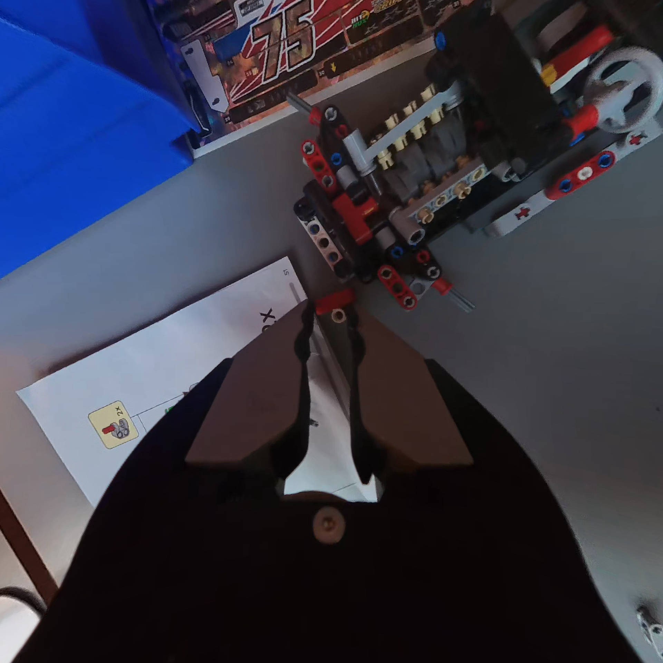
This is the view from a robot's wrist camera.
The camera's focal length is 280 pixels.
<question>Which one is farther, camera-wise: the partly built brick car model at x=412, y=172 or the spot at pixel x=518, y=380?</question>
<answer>The spot at pixel x=518, y=380.</answer>
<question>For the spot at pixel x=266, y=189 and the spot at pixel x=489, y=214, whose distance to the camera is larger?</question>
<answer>The spot at pixel x=266, y=189.</answer>
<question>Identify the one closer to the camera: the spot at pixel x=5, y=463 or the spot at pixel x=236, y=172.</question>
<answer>The spot at pixel x=236, y=172.</answer>
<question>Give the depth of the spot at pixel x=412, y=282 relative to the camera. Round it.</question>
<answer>Around 13cm.</answer>
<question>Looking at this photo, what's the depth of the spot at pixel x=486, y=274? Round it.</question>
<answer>Around 14cm.</answer>
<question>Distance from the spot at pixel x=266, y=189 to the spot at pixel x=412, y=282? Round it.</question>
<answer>Around 9cm.</answer>
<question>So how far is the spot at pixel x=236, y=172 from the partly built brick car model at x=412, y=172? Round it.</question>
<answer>Around 10cm.</answer>
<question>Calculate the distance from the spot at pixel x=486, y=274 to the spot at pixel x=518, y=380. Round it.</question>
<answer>Around 6cm.</answer>
